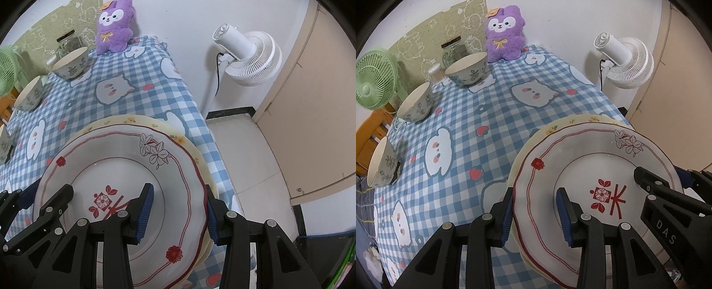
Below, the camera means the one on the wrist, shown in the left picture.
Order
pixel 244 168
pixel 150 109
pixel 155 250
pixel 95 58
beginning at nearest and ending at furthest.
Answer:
pixel 155 250 → pixel 150 109 → pixel 95 58 → pixel 244 168

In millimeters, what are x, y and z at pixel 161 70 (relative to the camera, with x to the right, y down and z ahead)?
(-36, -168, 280)

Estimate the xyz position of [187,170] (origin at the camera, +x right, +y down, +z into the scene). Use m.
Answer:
(0.008, 0.021, 0.111)

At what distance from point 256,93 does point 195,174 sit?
1.18 metres

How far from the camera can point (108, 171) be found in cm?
13.7

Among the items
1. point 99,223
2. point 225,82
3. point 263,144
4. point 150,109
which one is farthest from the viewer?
point 263,144

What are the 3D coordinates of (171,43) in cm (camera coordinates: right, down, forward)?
(-2.9, -45.1, 49.7)

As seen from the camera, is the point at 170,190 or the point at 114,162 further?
the point at 114,162

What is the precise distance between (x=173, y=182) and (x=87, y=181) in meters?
0.10

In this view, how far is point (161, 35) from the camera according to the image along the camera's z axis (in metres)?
0.45

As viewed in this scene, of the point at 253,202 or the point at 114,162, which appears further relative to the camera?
the point at 253,202

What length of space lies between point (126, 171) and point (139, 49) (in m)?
0.37

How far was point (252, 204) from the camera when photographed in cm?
83.4

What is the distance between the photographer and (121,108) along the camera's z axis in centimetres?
22.3

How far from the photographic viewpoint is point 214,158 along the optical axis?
0.19 metres

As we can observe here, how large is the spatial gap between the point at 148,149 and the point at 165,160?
0.076ft

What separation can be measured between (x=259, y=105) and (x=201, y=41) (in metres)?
0.84

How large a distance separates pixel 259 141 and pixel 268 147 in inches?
4.46

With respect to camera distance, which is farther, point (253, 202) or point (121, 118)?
point (253, 202)

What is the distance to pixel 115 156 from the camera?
14.4cm

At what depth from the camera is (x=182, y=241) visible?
0.09 meters

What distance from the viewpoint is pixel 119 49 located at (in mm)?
345

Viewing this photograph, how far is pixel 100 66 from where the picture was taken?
301 millimetres
